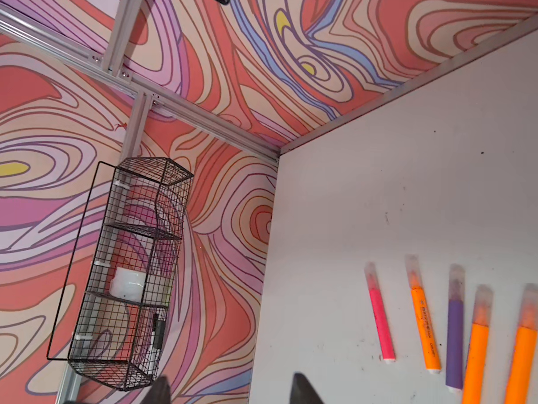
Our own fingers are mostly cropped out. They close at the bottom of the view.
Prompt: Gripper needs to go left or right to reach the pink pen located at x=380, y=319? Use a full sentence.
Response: To grasp the pink pen located at x=380, y=319, the jaws have to slide right.

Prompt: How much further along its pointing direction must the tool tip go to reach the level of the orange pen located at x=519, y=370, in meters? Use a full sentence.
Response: The axial distance from the jaws to the orange pen located at x=519, y=370 is 0.144 meters.

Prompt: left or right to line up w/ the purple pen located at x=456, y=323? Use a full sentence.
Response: To line up with the purple pen located at x=456, y=323, the gripper must shift right.

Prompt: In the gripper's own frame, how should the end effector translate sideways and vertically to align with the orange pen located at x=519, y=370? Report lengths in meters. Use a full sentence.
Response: The sideways and vertical offset from the gripper's axis to the orange pen located at x=519, y=370 is 0.306 meters right and 0.180 meters down.

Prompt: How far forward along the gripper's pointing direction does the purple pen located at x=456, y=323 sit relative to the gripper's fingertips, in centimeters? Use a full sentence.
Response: The along-axis distance from the fingertips to the purple pen located at x=456, y=323 works out to 20.7 centimeters.

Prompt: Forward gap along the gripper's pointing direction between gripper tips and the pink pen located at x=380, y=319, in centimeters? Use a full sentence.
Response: Looking down the gripper's axis, the fingertips are behind the pink pen located at x=380, y=319 by 27.0 centimeters.

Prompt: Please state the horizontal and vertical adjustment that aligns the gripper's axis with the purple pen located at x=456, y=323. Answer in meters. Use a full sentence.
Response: The sideways and vertical offset from the gripper's axis to the purple pen located at x=456, y=323 is 0.286 meters right and 0.182 meters down.

